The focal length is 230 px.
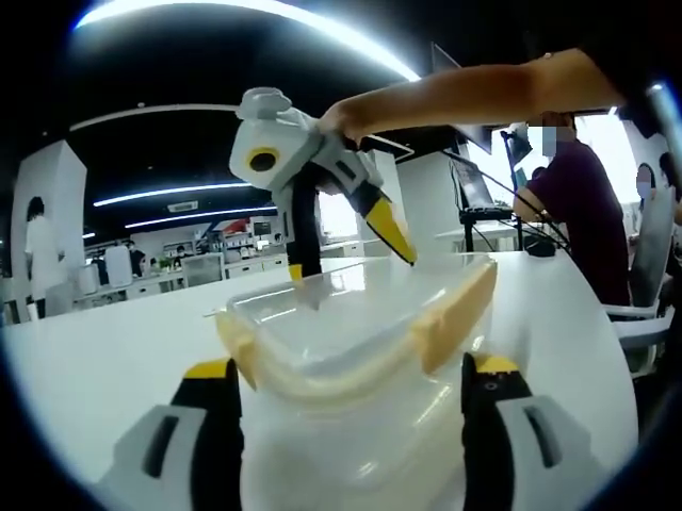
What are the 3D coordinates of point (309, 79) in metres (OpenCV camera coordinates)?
(-0.423, -2.071, 2.044)

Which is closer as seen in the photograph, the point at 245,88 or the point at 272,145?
the point at 272,145

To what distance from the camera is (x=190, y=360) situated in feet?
0.636

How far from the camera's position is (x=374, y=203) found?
0.158 meters

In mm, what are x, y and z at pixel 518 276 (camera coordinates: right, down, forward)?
(317, 41, 320)

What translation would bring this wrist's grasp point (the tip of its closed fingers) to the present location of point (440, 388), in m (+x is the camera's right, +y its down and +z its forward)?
(0.069, 0.043, 0.001)

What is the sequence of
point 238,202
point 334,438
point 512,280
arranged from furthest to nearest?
point 238,202, point 512,280, point 334,438

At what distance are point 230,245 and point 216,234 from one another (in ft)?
1.504

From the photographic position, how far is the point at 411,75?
6.099 ft

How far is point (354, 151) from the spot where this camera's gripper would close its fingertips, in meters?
0.142

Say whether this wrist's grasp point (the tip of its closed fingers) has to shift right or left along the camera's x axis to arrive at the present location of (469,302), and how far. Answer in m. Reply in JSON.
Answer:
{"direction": "right", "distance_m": 0.061}

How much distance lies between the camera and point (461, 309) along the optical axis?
86 millimetres

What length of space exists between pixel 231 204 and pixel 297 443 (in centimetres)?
609.0

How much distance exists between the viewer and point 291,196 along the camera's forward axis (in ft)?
0.687

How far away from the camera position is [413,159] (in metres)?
5.005

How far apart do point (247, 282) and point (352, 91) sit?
9.382 feet

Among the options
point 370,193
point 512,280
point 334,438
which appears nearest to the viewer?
point 334,438

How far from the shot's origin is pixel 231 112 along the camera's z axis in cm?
224.4

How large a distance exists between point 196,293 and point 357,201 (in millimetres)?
747

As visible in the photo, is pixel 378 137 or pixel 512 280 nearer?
pixel 512 280

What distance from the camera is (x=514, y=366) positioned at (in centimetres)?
6.8

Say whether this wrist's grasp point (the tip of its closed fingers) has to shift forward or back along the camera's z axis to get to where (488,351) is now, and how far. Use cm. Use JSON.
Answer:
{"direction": "forward", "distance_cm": 2.5}

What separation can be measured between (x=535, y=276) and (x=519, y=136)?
4.506 ft

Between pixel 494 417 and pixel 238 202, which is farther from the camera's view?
pixel 238 202

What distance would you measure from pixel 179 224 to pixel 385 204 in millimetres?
6256

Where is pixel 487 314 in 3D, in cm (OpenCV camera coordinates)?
(16.8, 7.2, 22.0)

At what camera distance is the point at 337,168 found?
17.6 cm
